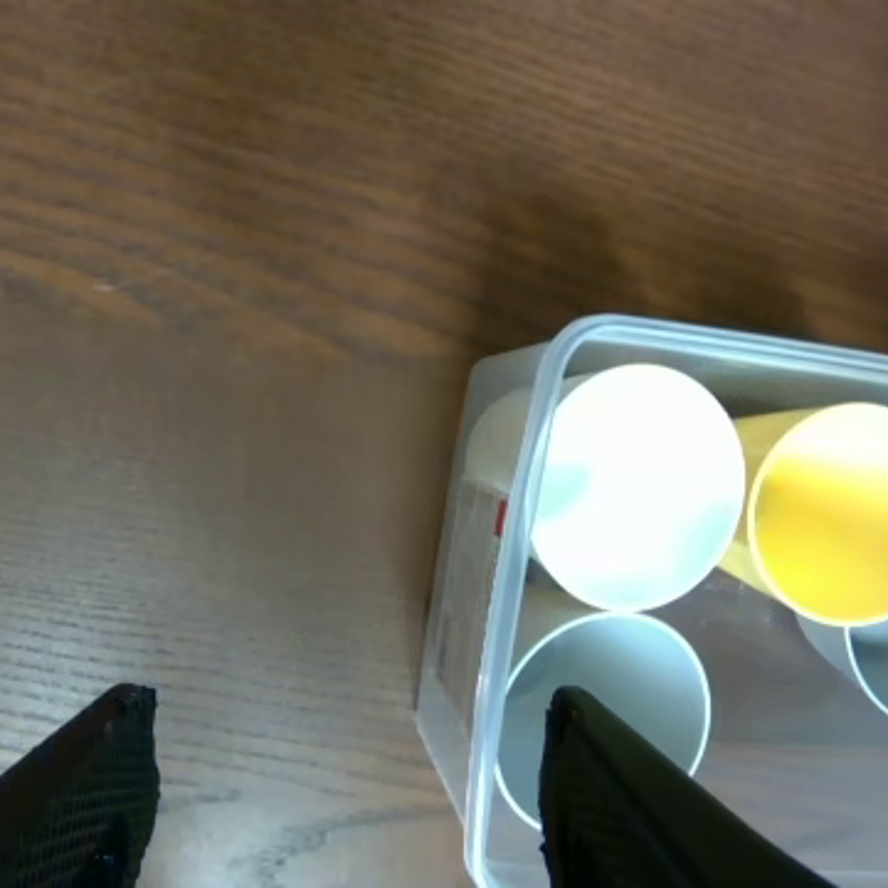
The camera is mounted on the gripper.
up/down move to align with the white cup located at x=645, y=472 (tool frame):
0.051 meters down
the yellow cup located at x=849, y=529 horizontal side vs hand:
right
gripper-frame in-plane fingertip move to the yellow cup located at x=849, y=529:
0.187 meters to the right / 0.083 meters down
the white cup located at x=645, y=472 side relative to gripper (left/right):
right
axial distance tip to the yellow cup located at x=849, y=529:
0.177 meters
